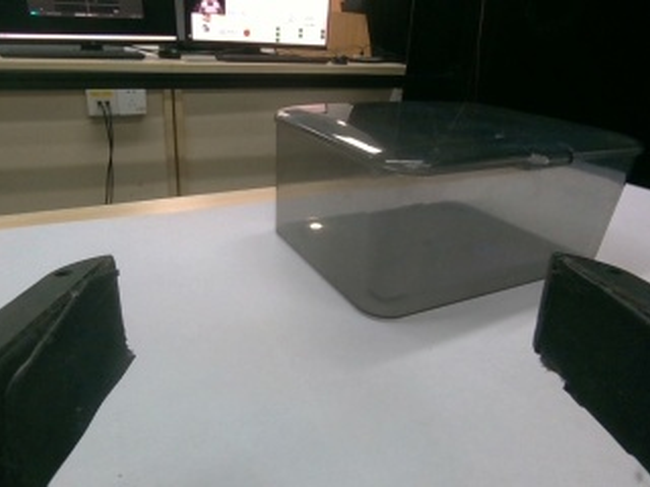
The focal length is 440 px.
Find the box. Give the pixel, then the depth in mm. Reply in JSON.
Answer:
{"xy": [447, 199], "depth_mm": 259}

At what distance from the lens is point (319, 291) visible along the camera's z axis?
30.3 centimetres

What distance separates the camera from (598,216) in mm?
342

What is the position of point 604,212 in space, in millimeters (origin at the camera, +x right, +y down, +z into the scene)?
(205, -23, 344)

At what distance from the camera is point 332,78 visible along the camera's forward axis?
50.04 inches

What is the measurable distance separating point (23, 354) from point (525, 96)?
159.4 cm

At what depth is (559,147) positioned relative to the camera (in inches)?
11.55

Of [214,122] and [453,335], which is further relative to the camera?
[214,122]

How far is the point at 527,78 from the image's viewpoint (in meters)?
1.408

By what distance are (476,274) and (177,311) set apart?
0.195m

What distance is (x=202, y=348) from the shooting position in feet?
0.784

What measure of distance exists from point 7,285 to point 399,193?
0.854 feet

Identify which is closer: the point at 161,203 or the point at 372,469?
the point at 372,469

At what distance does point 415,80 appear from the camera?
1.423m

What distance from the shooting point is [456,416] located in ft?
0.701

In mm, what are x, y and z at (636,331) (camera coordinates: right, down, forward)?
(48, 14, 73)

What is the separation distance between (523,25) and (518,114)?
47.59 inches

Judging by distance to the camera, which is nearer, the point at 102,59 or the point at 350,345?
the point at 350,345
